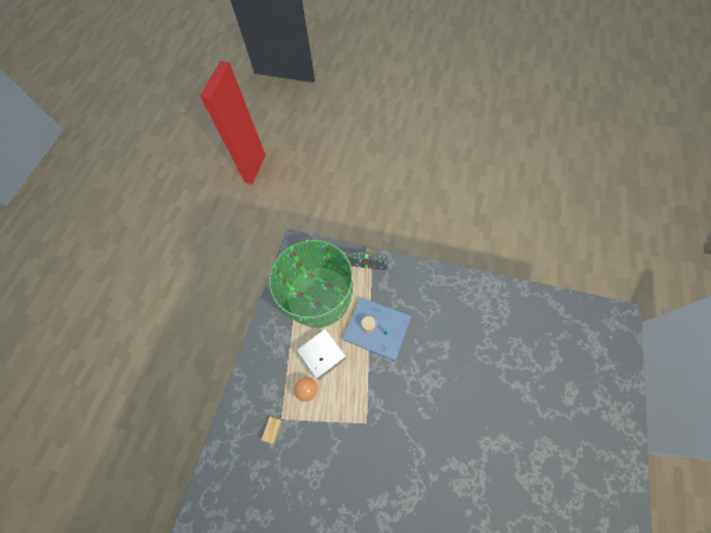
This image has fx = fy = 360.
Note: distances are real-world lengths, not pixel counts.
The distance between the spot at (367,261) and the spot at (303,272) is 219 mm.
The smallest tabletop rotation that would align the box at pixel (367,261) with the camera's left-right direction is 8°.
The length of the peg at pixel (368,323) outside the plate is 37 mm.
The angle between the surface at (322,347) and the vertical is 89°.
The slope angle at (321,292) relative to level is 0°.
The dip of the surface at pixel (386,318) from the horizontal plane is 1°.
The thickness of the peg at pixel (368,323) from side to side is 42 mm.
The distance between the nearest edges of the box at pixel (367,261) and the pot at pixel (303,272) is 28 mm.
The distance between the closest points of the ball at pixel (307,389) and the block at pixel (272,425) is 74 mm.
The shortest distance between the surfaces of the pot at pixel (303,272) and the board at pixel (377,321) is 22 mm.
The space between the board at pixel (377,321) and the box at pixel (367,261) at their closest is 110 mm.
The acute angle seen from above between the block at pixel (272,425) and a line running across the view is 73°.
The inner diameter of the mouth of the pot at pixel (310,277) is 230 mm.
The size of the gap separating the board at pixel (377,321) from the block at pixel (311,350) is 26 mm.
